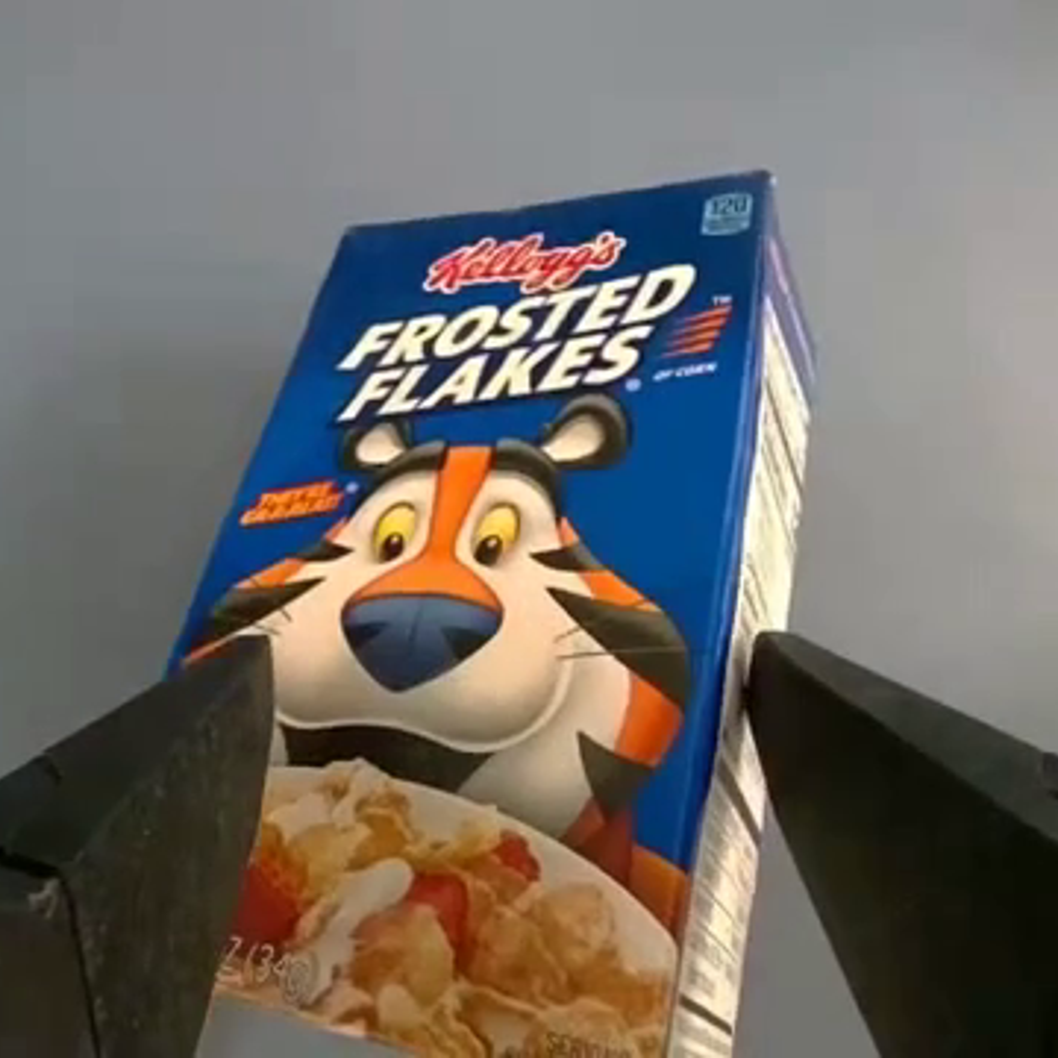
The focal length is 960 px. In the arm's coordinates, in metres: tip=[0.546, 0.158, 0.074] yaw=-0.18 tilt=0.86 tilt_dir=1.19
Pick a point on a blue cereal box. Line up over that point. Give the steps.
Blue cereal box: pixel (504, 556)
Where the gripper would land: (532, 683)
Gap right in the picture ≈ -0.004 m
Gap up in the picture ≈ 0.015 m
Picture right, in the arm's axes = (cos(yaw), sin(yaw)) = (cos(-0.18), sin(-0.18)) = (0.984, -0.179)
Picture up, in the arm's axes = (-sin(yaw), cos(yaw)) = (0.179, 0.984)
Move = gap right · picture right + gap up · picture up = -0.004 · (0.984, -0.179) + 0.015 · (0.179, 0.984) = (-0.001, 0.015) m
Goal = tip + move = (0.546, 0.158) + (-0.001, 0.015) = (0.545, 0.173) m
Distance to move = √((-0.001)² + 0.015²) = 0.015 m
Already lined up (within 0.02 m)? 0.015 < 0.02, so yes
